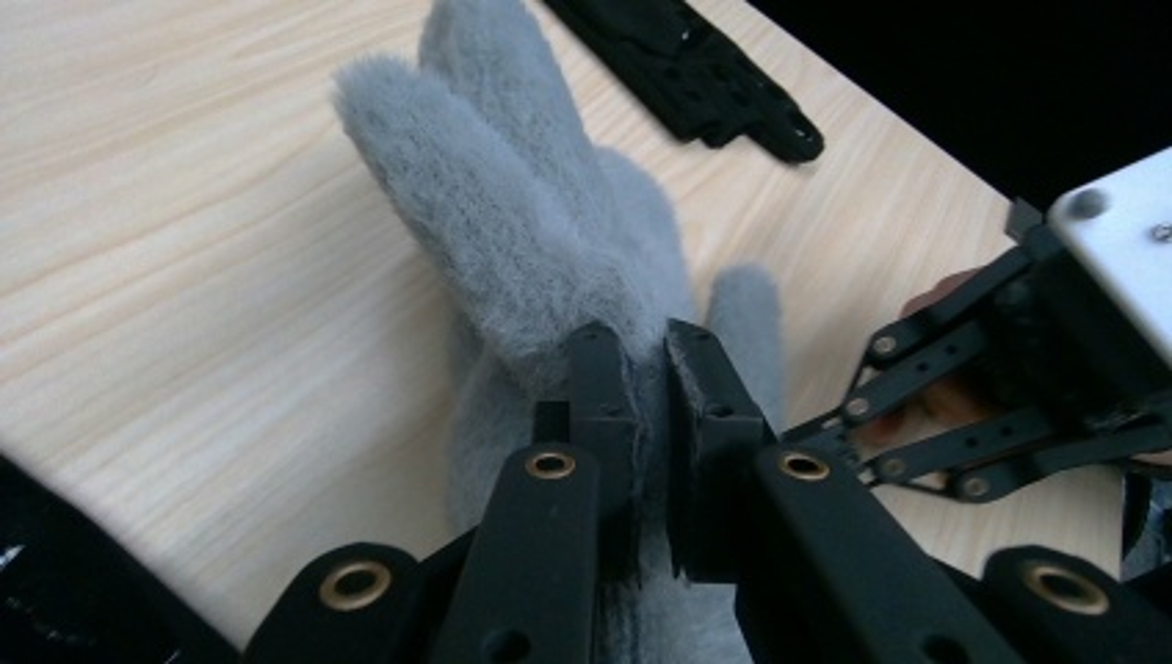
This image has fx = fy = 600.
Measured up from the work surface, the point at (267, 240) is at 0 mm.
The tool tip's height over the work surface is 94 mm.
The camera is 186 mm above the work surface.
